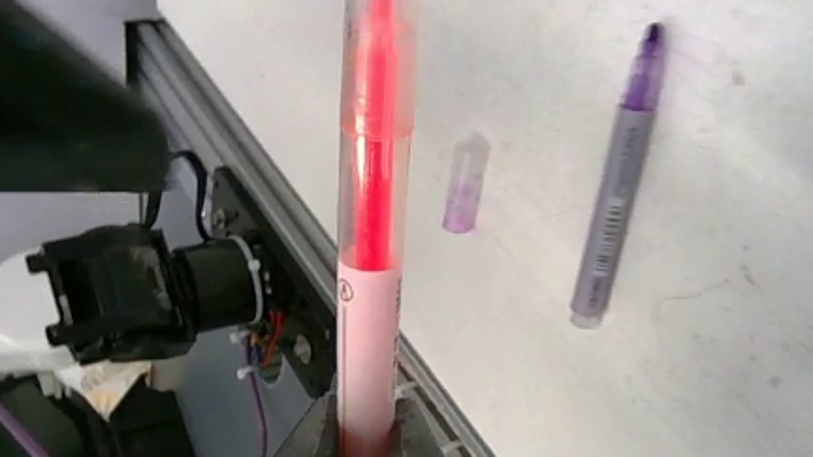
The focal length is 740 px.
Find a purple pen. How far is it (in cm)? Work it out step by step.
Pixel: (637, 110)
Edge pixels: (584, 325), (658, 24)
Size in pixels = sqrt((658 - 584)^2 + (325 - 24)^2) = 310 px
Physical size ≈ 10.5 cm
Distance from the camera = focal length * physical size / size in pixels = 740 * 10.5 / 310 = 25.1 cm
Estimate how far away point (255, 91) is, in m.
0.49
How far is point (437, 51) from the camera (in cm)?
32.3
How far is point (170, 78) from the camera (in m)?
0.64
